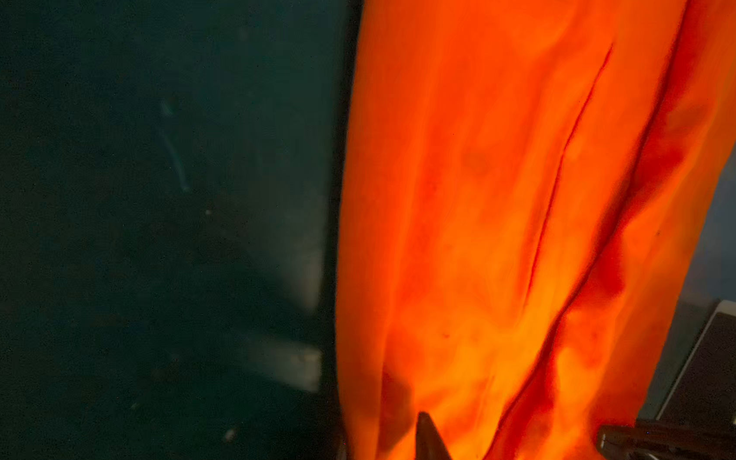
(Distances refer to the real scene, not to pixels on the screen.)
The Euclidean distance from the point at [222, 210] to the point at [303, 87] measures 31mm.
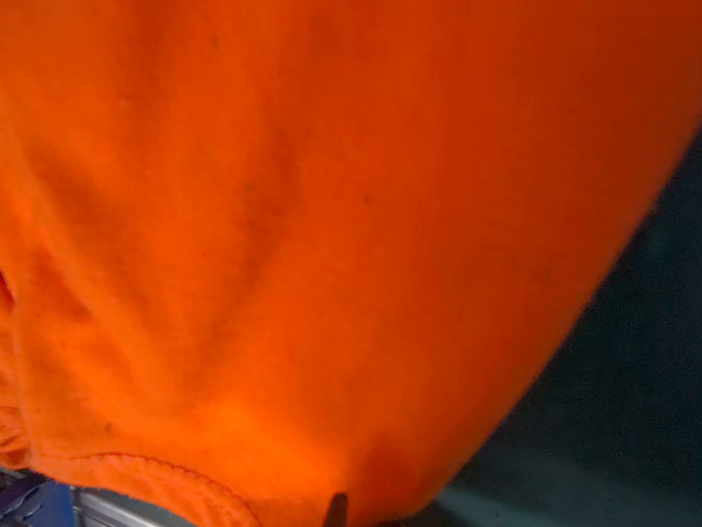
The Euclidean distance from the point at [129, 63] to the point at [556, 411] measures 93mm.
